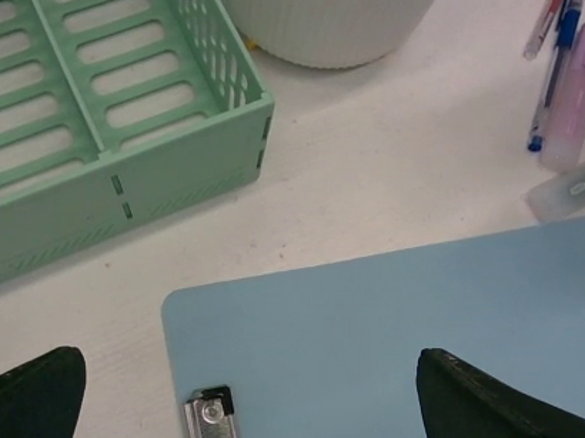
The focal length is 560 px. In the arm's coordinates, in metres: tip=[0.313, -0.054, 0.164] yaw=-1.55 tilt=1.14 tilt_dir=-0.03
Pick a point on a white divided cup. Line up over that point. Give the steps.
White divided cup: at (318, 7)
Going straight down, the gripper lands at: (230, 402)
Offset right in the image ~ 0.043 m
Offset up in the image ~ 0.200 m
Image right, in the arm's axes = (cos(yaw), sin(yaw)) = (cos(-1.55), sin(-1.55)) = (0.021, -1.000)
Image up, in the arm's axes = (-sin(yaw), cos(yaw)) = (1.000, 0.021)
Move = offset right * image right + offset up * image up = 0.043 * (0.021, -1.000) + 0.200 * (1.000, 0.021) = (0.201, -0.039) m
New position = tip + move = (0.313, -0.054) + (0.201, -0.039) = (0.514, -0.093) m
Length of the move = sqrt(0.201**2 + (-0.039)**2) = 0.205 m
Lined up already (within 0.02 m)? 0.205 >= 0.02, so no
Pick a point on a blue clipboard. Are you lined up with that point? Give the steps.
Blue clipboard: at (544, 306)
Going straight down, the gripper lands at: (230, 402)
Offset right in the image ~ 0.196 m
Offset up in the image ~ 0.059 m
Image right, in the arm's axes = (cos(yaw), sin(yaw)) = (cos(-1.55), sin(-1.55)) = (0.021, -1.000)
Image up, in the arm's axes = (-sin(yaw), cos(yaw)) = (1.000, 0.021)
Move = offset right * image right + offset up * image up = 0.196 * (0.021, -1.000) + 0.059 * (1.000, 0.021) = (0.063, -0.195) m
New position = tip + move = (0.313, -0.054) + (0.063, -0.195) = (0.376, -0.249) m
Length of the move = sqrt(0.063**2 + (-0.195)**2) = 0.205 m
Lined up (within 0.02 m)? 0.205 >= 0.02, so no
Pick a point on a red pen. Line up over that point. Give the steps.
Red pen: at (534, 43)
Going straight down, the gripper lands at: (230, 402)
Offset right in the image ~ 0.208 m
Offset up in the image ~ 0.244 m
Image right, in the arm's axes = (cos(yaw), sin(yaw)) = (cos(-1.55), sin(-1.55)) = (0.021, -1.000)
Image up, in the arm's axes = (-sin(yaw), cos(yaw)) = (1.000, 0.021)
Move = offset right * image right + offset up * image up = 0.208 * (0.021, -1.000) + 0.244 * (1.000, 0.021) = (0.248, -0.203) m
New position = tip + move = (0.313, -0.054) + (0.248, -0.203) = (0.561, -0.257) m
Length of the move = sqrt(0.248**2 + (-0.203)**2) = 0.320 m
Lined up already (within 0.02 m)? 0.320 >= 0.02, so no
